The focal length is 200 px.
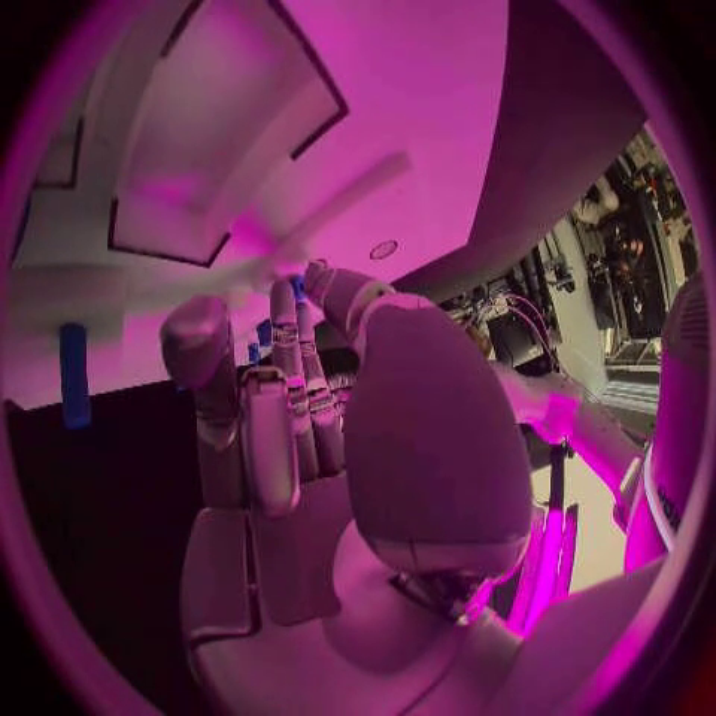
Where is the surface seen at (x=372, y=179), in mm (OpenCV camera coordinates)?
(8, -66, 80)

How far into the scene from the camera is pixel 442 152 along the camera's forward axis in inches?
2.93

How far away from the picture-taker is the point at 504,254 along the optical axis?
0.30 m

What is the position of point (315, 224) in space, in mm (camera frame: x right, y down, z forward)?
(-20, -54, 93)

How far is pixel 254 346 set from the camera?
8.22 inches

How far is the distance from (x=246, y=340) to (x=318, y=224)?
0.519ft

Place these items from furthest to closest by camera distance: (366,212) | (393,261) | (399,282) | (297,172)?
(399,282) → (393,261) → (366,212) → (297,172)

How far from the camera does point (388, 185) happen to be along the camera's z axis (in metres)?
0.08

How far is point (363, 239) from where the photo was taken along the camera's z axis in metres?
0.12

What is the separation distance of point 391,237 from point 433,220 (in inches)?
1.40

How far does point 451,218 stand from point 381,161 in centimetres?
9.5

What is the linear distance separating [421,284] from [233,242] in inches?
11.28

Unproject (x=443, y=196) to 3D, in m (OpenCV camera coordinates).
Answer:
(0.059, -0.084, 0.108)

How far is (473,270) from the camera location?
0.34 metres

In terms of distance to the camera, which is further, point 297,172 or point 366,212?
point 366,212

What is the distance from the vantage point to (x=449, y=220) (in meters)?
0.14

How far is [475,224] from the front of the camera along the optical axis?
0.16 m

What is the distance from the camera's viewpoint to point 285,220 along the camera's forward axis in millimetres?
85

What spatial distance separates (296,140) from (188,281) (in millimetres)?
89

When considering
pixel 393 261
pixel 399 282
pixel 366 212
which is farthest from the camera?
pixel 399 282

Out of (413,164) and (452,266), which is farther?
(452,266)

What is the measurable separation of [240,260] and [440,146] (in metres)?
0.11

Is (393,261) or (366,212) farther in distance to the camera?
(393,261)
